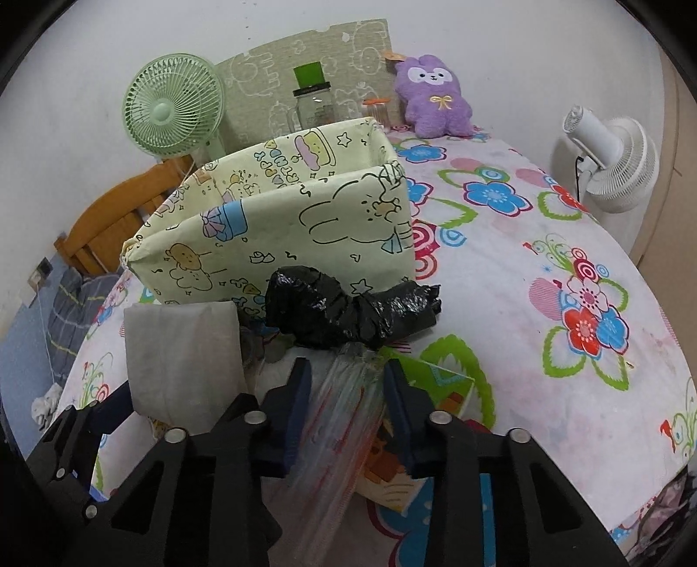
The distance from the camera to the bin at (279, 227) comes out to 13.4 cm.
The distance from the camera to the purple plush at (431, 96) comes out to 37.8 cm.
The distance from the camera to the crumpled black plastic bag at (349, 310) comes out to 14.2 cm.
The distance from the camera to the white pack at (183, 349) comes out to 10.5 cm.
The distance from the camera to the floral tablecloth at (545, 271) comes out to 17.2 cm.
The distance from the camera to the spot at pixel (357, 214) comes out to 13.0 cm.
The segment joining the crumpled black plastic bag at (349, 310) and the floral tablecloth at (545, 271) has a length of 16.4 cm.
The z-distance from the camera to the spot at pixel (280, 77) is 44.4 cm.
